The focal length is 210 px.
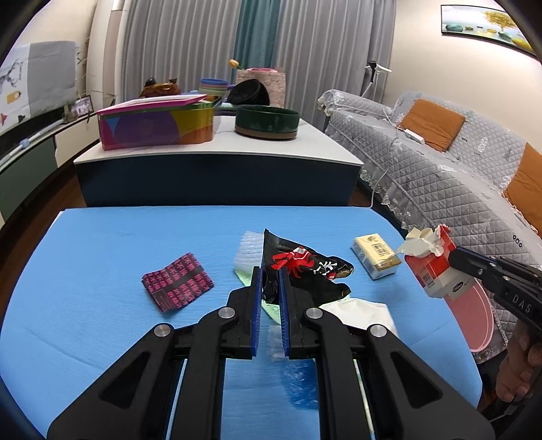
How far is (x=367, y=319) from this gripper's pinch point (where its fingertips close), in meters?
0.108

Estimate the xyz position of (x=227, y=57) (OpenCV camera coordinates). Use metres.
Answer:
(-0.422, -1.570, 1.517)

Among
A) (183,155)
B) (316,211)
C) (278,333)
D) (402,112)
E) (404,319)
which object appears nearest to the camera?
(278,333)

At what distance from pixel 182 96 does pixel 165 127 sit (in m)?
0.124

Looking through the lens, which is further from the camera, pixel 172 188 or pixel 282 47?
pixel 282 47

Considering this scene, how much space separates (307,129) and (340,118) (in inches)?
41.42

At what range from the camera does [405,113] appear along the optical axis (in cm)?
136.7

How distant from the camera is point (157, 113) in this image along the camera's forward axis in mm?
284

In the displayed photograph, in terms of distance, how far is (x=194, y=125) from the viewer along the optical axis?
316 mm

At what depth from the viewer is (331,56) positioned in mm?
1616

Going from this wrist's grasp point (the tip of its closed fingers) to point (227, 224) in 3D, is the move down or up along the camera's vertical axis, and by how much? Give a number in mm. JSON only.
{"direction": "up", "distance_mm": 29}

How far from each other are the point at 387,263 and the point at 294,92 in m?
2.094

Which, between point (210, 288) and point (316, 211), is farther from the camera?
point (316, 211)

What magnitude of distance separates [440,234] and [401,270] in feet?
0.529

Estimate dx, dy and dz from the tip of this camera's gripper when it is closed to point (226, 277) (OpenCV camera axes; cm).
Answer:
(-5.6, 3.6, 11.9)

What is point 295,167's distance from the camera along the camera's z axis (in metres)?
0.356

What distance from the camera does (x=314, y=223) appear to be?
360mm

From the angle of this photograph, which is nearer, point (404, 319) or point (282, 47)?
point (404, 319)

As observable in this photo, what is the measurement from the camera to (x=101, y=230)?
270 millimetres

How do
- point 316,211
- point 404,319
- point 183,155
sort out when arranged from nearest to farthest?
point 404,319 → point 183,155 → point 316,211

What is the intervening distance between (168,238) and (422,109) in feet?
5.974

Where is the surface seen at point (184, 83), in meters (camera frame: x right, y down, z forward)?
(-0.850, -1.353, 1.592)

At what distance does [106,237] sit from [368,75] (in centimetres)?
254.7

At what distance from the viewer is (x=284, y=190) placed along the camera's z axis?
1.246 ft

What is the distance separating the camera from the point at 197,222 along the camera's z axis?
1.069 ft

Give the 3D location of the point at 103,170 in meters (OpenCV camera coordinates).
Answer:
(-0.314, -0.094, 0.288)

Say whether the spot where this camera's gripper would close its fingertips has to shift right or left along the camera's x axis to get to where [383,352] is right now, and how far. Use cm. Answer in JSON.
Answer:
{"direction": "right", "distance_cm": 3.6}
